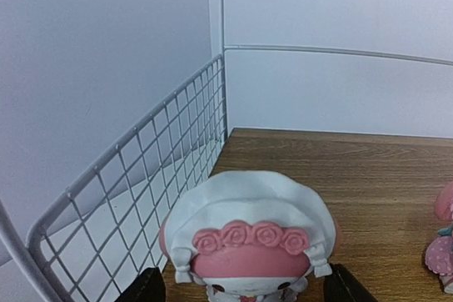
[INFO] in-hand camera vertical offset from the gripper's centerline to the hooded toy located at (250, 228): Up by 1.4 inches.
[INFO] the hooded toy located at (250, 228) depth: 2.8 inches.
